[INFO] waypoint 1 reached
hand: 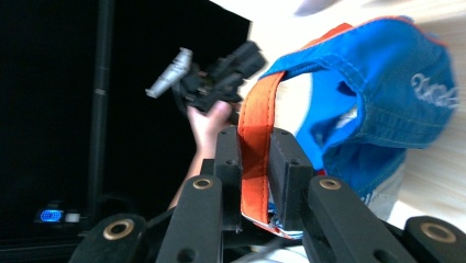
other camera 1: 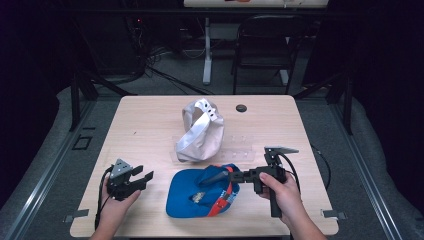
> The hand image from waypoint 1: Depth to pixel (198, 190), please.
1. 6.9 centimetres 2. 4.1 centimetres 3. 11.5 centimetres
1. 6.9 centimetres
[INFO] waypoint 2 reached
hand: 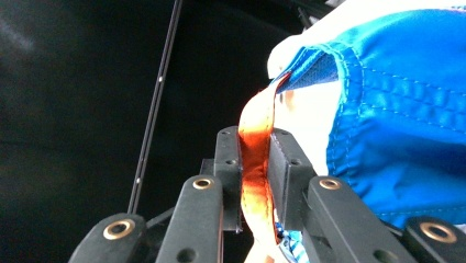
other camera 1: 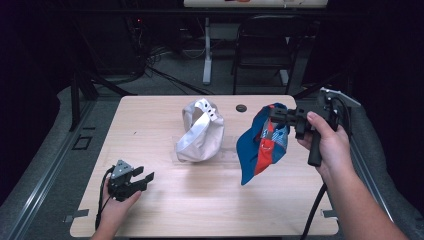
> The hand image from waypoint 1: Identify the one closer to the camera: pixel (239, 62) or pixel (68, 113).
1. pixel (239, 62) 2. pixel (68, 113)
1. pixel (239, 62)
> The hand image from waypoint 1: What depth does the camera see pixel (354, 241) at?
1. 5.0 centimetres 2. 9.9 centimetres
1. 5.0 centimetres
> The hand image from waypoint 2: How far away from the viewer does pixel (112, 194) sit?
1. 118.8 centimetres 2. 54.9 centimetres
1. 118.8 centimetres
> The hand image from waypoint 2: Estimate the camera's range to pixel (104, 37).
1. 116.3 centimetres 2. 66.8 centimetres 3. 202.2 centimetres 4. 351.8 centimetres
1. 116.3 centimetres
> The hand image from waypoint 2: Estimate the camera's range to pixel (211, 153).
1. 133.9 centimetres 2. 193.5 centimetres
1. 133.9 centimetres
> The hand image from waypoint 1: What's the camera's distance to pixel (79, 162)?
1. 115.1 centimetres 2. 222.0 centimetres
1. 115.1 centimetres
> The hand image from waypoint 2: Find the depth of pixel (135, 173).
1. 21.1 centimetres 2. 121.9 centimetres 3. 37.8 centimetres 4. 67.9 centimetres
2. 121.9 centimetres
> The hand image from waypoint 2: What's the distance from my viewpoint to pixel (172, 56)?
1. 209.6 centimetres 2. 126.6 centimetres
2. 126.6 centimetres
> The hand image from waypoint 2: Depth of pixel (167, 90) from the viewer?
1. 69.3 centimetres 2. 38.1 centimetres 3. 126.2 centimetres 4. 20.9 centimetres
3. 126.2 centimetres
